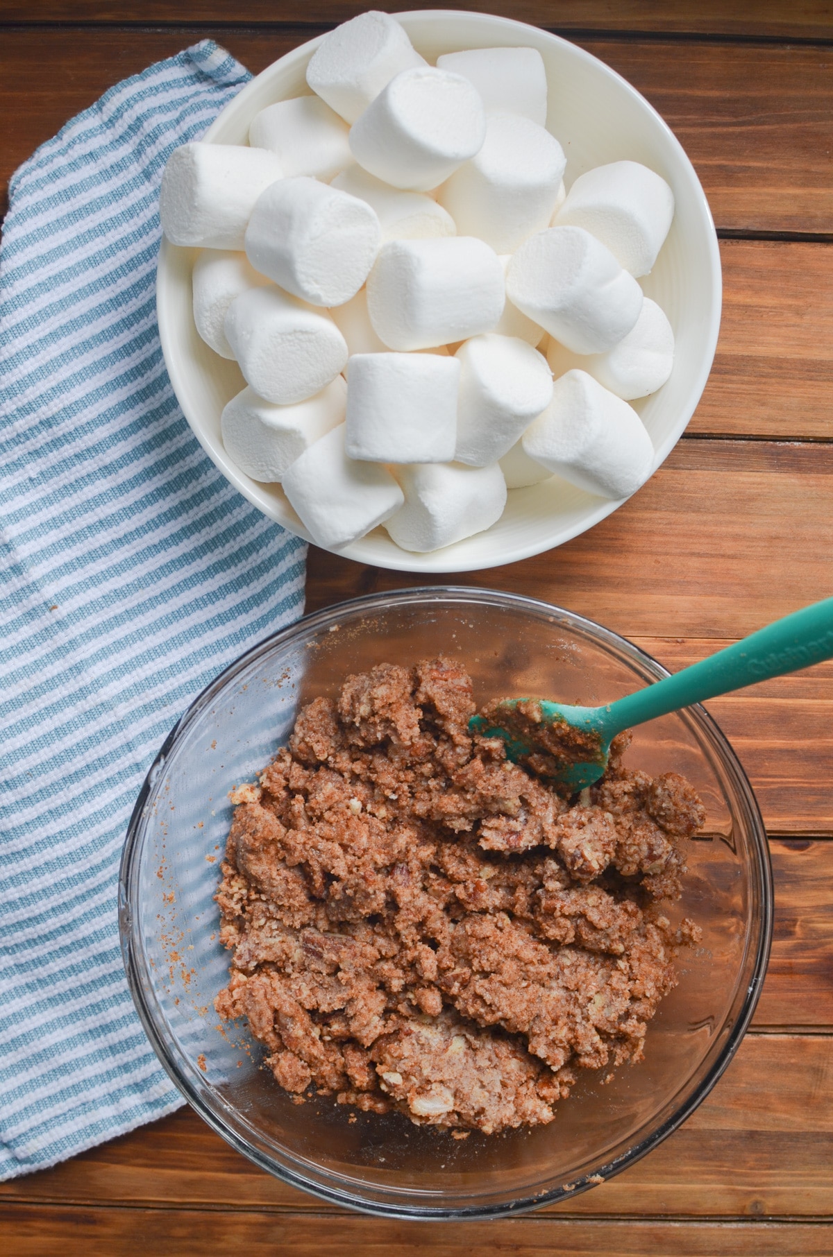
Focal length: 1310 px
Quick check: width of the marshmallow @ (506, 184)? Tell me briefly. About 3 cm, judging by the image.
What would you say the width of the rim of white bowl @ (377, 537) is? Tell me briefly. I'd estimate 17 cm.
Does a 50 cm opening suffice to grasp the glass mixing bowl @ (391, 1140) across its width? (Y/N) Y
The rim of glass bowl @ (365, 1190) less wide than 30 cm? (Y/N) Y
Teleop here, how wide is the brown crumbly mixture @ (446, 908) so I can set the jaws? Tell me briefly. Probably around 14 cm.
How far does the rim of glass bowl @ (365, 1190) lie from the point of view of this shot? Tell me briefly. 39 cm.
